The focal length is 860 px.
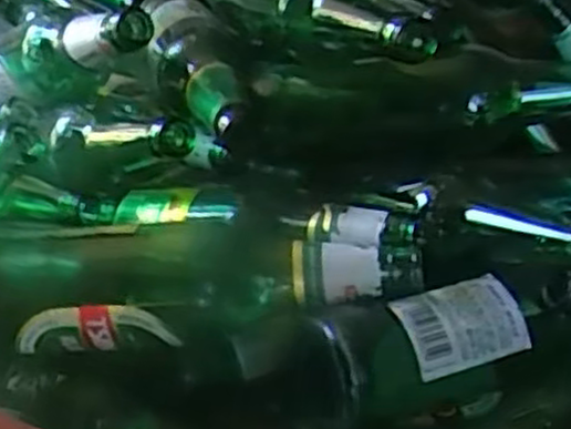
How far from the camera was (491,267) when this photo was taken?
0.49 metres

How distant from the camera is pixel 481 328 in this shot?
0.47 meters

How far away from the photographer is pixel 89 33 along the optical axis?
0.56 metres

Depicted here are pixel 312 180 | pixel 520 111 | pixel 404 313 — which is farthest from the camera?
pixel 312 180

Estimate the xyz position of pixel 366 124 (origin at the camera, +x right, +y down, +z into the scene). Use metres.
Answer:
(0.054, -0.059, 0.562)

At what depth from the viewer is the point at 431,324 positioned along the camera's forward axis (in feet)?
1.51

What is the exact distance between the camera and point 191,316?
494 millimetres

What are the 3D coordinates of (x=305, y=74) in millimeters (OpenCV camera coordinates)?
(14, -93, 569)

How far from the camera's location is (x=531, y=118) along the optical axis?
0.56m

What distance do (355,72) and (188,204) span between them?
0.14m

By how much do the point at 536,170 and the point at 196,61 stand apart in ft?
0.81

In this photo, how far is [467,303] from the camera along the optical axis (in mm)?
476

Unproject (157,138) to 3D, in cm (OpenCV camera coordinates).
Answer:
(-7.9, -4.7, 52.6)

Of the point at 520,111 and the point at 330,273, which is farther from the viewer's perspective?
the point at 520,111

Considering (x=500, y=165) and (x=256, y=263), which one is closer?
(x=256, y=263)

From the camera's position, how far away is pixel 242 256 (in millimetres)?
488

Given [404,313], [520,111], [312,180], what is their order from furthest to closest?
[312,180] > [520,111] > [404,313]

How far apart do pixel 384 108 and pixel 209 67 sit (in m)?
0.12

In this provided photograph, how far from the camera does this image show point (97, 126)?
22.98 inches

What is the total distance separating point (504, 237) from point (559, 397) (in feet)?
0.31

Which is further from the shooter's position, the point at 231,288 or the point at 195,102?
the point at 195,102

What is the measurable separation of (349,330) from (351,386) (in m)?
0.03

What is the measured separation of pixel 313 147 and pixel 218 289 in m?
0.15
